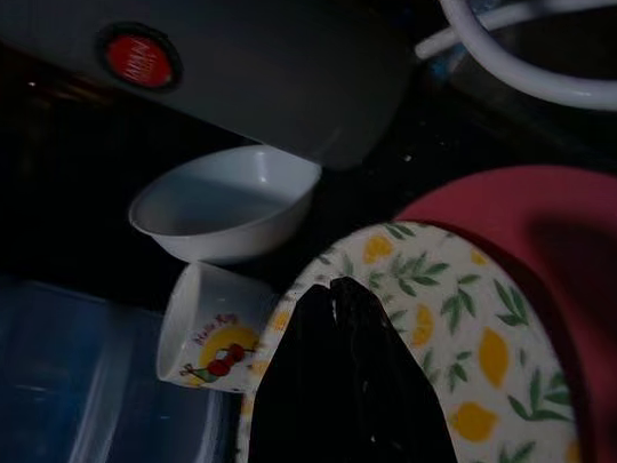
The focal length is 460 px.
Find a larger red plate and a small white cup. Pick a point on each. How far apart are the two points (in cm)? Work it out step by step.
Larger red plate: at (593, 262), depth: about 14.0 cm
Small white cup: at (210, 335), depth: about 29.5 cm
Gap in the image plane: about 15.8 cm
Depth gap = 29.5 - 14.0 = 15.5 cm
Straight-line distance = sqrt(gap in the image plane^2 + depth gap^2) = sqrt(15.8^2 + 15.5^2) = 22.1 cm
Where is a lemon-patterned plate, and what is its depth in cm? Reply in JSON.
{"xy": [467, 354], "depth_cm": 17.2}
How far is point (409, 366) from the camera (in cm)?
7.6
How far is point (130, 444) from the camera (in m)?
0.355
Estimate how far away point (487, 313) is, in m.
0.167
